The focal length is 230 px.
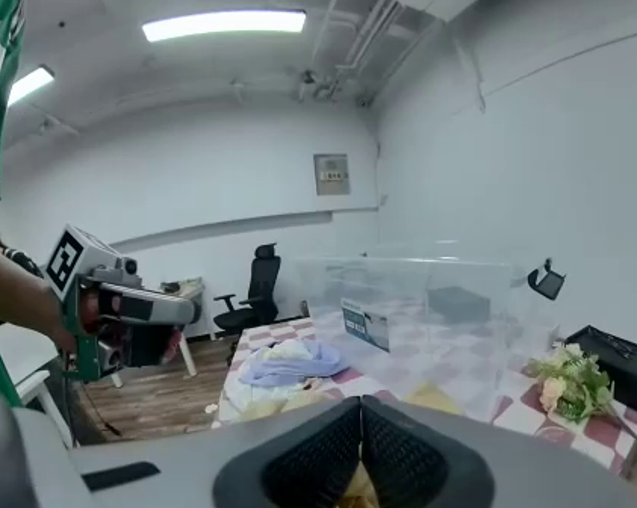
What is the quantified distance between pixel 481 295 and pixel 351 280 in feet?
0.86

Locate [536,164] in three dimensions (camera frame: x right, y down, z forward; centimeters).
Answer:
(134.0, -64.2, 103.4)

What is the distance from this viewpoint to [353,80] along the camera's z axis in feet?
8.43

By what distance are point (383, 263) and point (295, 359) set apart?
1.059 feet

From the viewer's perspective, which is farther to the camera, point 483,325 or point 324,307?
point 324,307

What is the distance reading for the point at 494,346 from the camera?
8.27 inches

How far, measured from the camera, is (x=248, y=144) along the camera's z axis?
2775 millimetres

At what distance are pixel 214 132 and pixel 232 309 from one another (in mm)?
2124

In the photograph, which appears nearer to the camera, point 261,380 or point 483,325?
point 483,325

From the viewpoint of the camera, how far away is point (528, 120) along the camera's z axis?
1.03m

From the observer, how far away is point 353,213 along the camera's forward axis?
3090 mm

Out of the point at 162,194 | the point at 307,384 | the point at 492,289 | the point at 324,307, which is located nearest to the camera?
the point at 492,289

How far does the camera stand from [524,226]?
1178 millimetres

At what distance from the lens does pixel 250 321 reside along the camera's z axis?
2.16 meters

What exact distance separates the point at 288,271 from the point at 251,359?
2.48 metres

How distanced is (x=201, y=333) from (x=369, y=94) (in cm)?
385.9

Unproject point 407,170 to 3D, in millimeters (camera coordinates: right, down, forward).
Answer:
(989, -994, 2459)

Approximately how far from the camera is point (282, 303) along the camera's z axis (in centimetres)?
301.9

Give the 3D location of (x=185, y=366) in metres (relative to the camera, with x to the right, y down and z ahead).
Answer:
(-1.455, 1.129, 2.152)

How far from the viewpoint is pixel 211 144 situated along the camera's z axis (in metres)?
2.69

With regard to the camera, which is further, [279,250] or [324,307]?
[279,250]

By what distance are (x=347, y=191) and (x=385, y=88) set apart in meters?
1.46

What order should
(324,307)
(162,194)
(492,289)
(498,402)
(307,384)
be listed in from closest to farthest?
(492,289) < (498,402) < (307,384) < (324,307) < (162,194)
